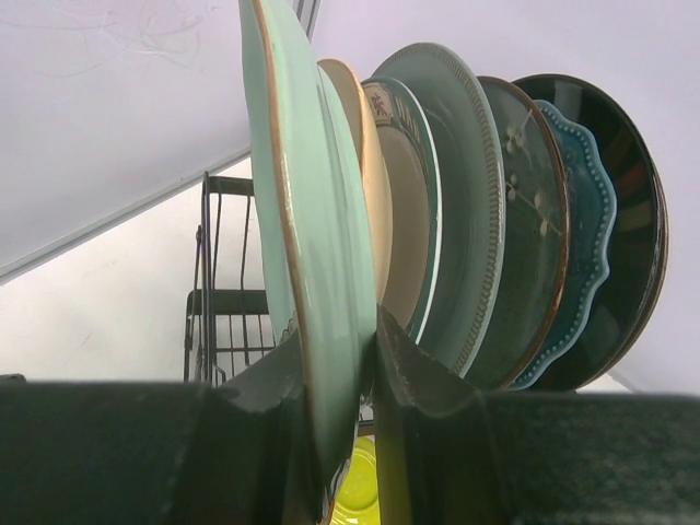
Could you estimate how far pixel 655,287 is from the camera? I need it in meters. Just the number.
0.216

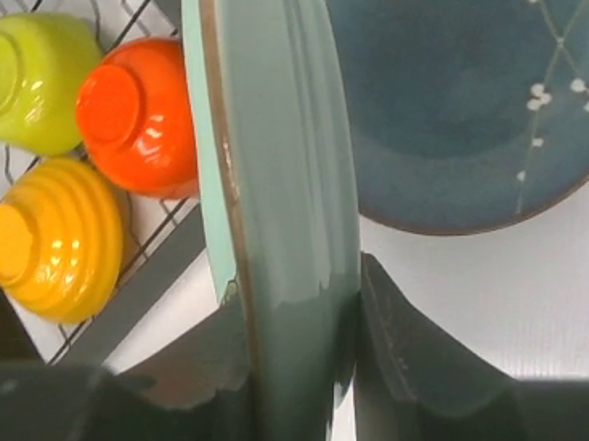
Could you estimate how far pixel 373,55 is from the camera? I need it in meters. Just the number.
0.371

